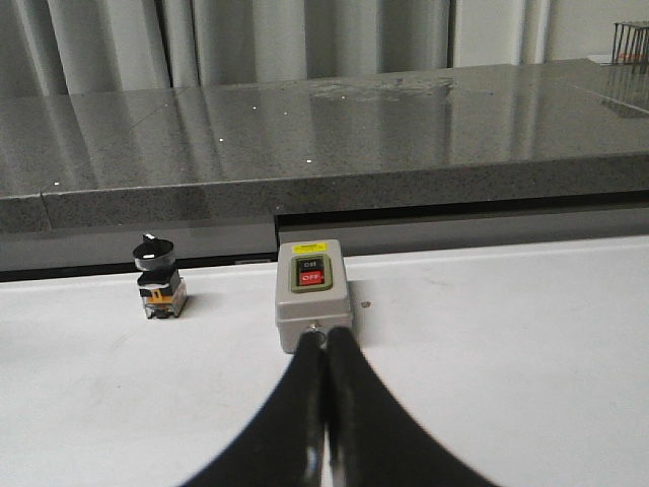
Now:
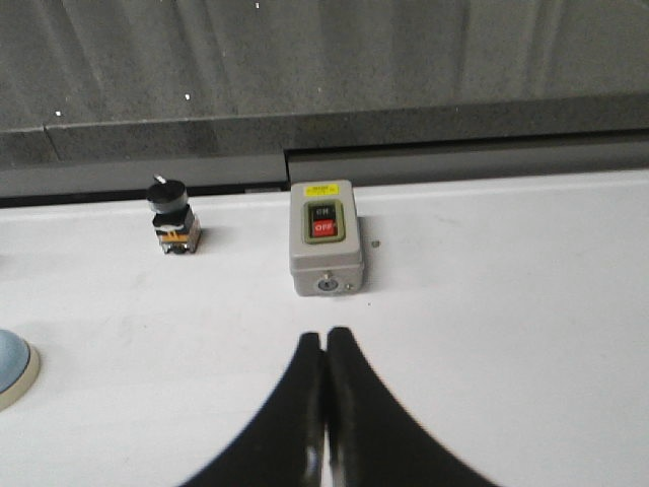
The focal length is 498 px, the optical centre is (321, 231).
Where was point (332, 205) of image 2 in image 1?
[319, 259]
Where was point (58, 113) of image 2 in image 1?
[56, 183]
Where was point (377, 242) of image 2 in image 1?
[367, 303]
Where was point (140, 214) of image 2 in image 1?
[127, 284]
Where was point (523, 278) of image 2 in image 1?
[520, 332]
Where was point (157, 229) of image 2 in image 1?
[141, 289]
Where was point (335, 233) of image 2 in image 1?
[322, 282]
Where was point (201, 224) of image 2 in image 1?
[187, 290]
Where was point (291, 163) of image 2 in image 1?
[281, 233]
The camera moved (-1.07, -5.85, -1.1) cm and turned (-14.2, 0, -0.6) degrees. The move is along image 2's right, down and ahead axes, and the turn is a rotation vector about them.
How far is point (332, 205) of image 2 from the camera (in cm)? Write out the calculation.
In image 1: (319, 259)
Lens distortion: small
With the camera's turn undone = (319, 259) rotated by (14.2, 0, 0.6) degrees = (319, 134)
Disparity in y = 134 - 205 = -71 px
Pixels from centre = 134 - 231 = -97 px
Depth = (focal length * move down - pixels from centre * move ahead) / disparity = (498 * (-5.85) - (-97) * (-1.1)) / (-71) = (-2913.3 - 106.7) / (-71) = -3020 / (-71) = 42.5 cm
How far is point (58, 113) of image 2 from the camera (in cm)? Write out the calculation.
In image 1: (56, 183)
Lens distortion: small
With the camera's turn undone = (56, 183) rotated by (14.2, 0, 0.6) degrees = (42, 50)
Disparity in y = 50 - 113 = -63 px
Pixels from centre = 50 - 231 = -181 px
Depth = (focal length * move down - pixels from centre * move ahead) / disparity = (498 * (-5.85) - (-181) * (-1.1)) / (-63) = (-2913.3 - 199.1) / (-63) = -3112.4 / (-63) = 49.4 cm
